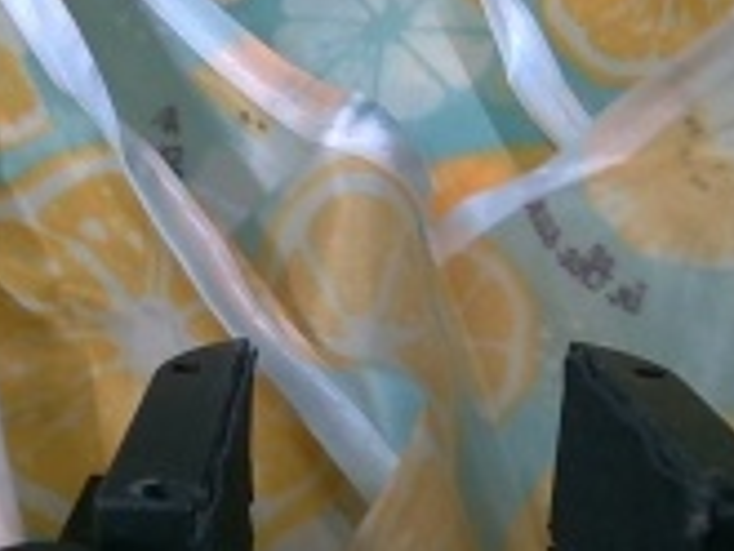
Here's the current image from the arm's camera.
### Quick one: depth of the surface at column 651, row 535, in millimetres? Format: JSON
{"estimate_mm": 79}

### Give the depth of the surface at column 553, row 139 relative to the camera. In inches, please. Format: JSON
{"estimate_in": 6.6}

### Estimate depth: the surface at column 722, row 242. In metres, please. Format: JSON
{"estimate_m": 0.148}

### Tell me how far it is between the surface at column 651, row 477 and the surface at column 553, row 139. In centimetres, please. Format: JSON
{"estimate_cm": 9.7}

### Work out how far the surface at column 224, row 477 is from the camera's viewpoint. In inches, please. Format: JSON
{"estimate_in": 3.0}

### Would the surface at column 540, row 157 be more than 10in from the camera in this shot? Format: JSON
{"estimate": false}

